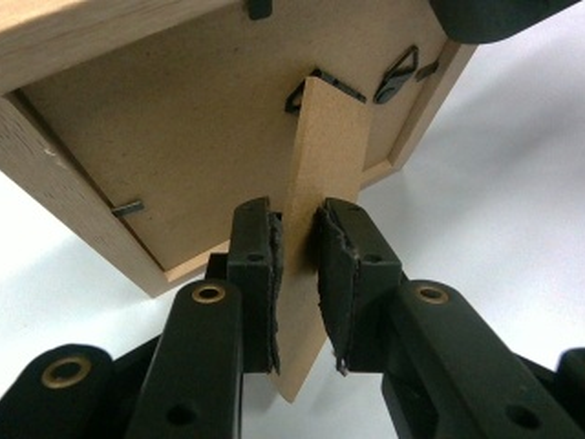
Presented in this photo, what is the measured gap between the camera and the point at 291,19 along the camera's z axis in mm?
87

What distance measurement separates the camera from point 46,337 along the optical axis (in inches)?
5.64

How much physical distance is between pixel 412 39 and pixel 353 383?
0.108 m

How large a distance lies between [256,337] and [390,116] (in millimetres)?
108

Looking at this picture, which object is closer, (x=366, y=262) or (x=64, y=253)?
(x=366, y=262)

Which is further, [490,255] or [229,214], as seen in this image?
[490,255]

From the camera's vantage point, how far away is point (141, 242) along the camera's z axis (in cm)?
12.3

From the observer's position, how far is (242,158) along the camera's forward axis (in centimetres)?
11.3

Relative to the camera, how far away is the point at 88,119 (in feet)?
0.237

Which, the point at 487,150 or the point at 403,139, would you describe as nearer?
the point at 403,139

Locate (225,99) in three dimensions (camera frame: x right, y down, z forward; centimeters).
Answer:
(-1.6, -2.9, 9.5)

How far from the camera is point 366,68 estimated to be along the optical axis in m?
0.113

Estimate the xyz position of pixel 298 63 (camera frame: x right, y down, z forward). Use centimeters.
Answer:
(0.1, -3.8, 9.7)

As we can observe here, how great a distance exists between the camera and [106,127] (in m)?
0.079

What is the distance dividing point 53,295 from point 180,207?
0.078 metres

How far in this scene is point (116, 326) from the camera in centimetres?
14.5

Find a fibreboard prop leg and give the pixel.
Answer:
(326, 156)

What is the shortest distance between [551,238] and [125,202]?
15.6 centimetres
